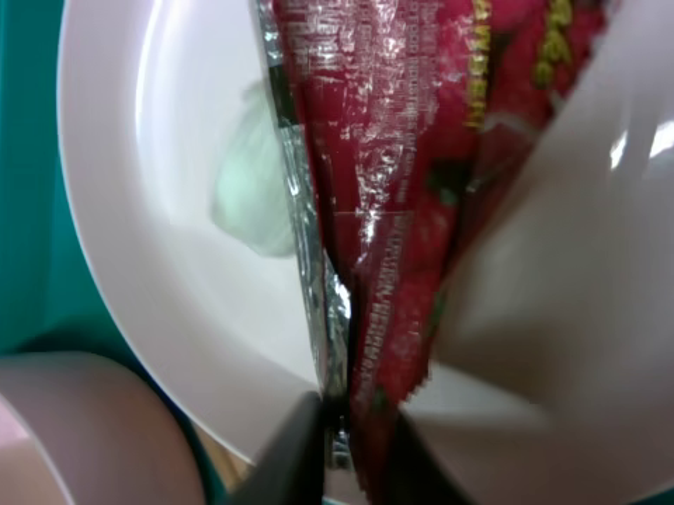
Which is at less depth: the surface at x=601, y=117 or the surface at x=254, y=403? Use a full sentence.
Looking at the surface at x=601, y=117 and the surface at x=254, y=403, the camera sits closer to the surface at x=601, y=117.
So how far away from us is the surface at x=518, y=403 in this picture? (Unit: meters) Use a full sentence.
The z-distance from the camera to the surface at x=518, y=403 is 0.101 m.
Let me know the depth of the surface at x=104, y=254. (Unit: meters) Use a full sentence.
The camera is separated from the surface at x=104, y=254 by 0.134 m.
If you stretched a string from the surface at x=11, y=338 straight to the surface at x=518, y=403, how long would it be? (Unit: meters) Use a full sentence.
Going straight from the surface at x=11, y=338 to the surface at x=518, y=403 covers 0.183 m.
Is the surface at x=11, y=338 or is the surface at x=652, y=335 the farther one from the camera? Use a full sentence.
Of the surface at x=11, y=338 and the surface at x=652, y=335, the camera is farther from the surface at x=11, y=338.
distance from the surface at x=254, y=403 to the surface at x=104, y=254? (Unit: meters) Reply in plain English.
Straight-line distance, the surface at x=254, y=403 to the surface at x=104, y=254: 0.062 m.
